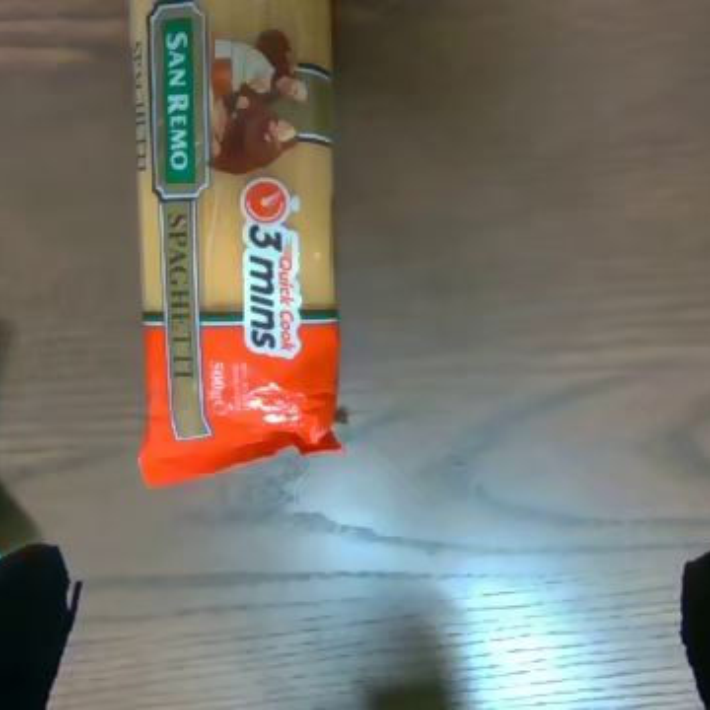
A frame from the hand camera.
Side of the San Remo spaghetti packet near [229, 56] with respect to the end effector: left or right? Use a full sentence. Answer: The lateral correction needed for the San Remo spaghetti packet near [229, 56] is to the left.
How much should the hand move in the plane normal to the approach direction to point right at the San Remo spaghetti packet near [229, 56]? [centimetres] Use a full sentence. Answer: To line the gripper up with the San Remo spaghetti packet near [229, 56] in its own frame, it should move 6.0 centimetres left and 6.7 centimetres up.
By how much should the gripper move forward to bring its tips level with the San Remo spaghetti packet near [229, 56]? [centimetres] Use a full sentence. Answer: Counting only the direction the gripper points, the San Remo spaghetti packet near [229, 56] is ahead of the jaw tips by 21.7 centimetres.
